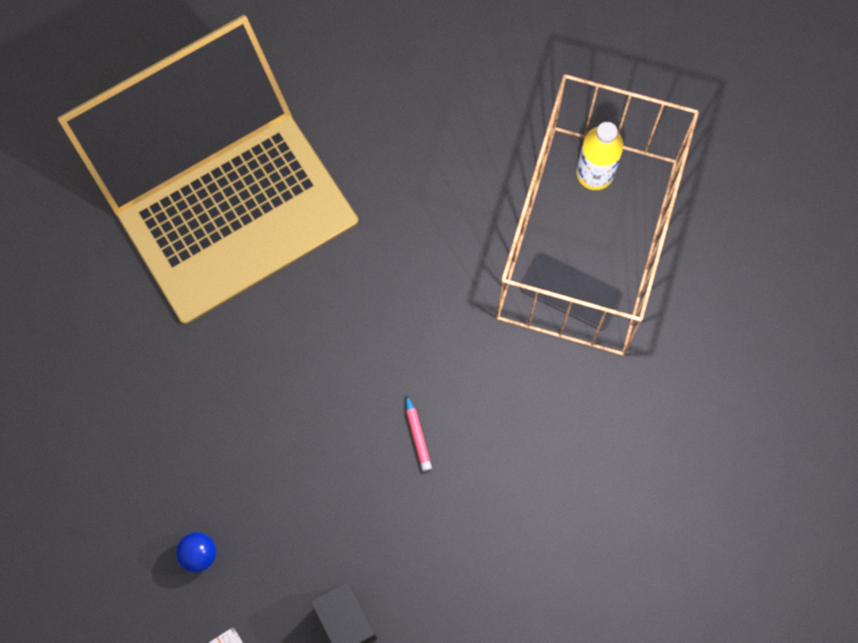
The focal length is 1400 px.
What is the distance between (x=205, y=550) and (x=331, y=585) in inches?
7.72

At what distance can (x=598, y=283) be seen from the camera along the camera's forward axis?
2225 mm

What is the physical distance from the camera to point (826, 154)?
2294 mm

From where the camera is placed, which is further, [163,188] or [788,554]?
[163,188]

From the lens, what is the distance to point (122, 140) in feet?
7.172

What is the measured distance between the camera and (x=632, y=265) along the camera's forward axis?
2242mm

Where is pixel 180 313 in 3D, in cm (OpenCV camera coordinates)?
(-39.3, -1.3, 221.0)

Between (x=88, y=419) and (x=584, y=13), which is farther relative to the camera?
(x=584, y=13)

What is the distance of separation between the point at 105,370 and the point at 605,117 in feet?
2.976

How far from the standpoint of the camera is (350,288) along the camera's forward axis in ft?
7.325

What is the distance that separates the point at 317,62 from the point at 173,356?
552mm

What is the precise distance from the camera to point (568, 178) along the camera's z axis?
2.284m

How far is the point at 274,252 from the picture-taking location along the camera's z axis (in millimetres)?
2238

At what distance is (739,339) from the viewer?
2207 millimetres

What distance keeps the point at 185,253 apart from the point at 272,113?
27.0 cm

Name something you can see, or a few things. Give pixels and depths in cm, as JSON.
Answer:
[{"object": "phone", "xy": [572, 287], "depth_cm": 222.4}, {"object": "laptop", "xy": [208, 171], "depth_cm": 227.7}]

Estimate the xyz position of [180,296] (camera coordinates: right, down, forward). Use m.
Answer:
(-0.393, -0.040, 2.218)
